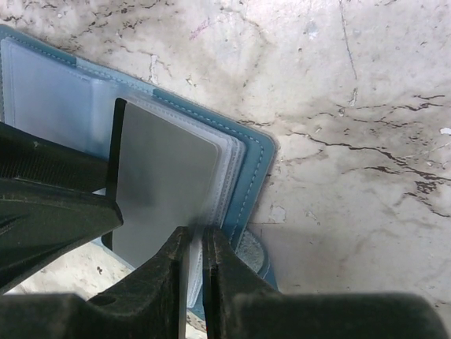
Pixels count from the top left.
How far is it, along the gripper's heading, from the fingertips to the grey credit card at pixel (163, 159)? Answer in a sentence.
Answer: The approach depth from the fingertips to the grey credit card at pixel (163, 159) is about 25 millimeters.
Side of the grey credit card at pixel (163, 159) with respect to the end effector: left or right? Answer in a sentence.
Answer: Compared with the jaws, the grey credit card at pixel (163, 159) is off to the left.
